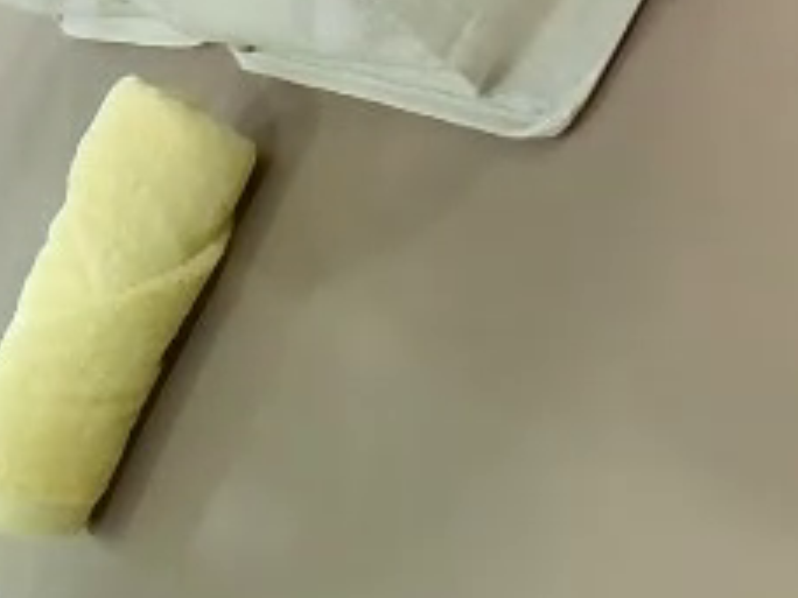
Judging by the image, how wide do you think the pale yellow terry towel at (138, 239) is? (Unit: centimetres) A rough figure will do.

I'd say 7 centimetres.

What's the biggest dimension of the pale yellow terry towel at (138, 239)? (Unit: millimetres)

Around 209 millimetres, longest side.

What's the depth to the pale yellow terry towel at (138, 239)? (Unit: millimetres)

It's roughly 553 millimetres from the lens.

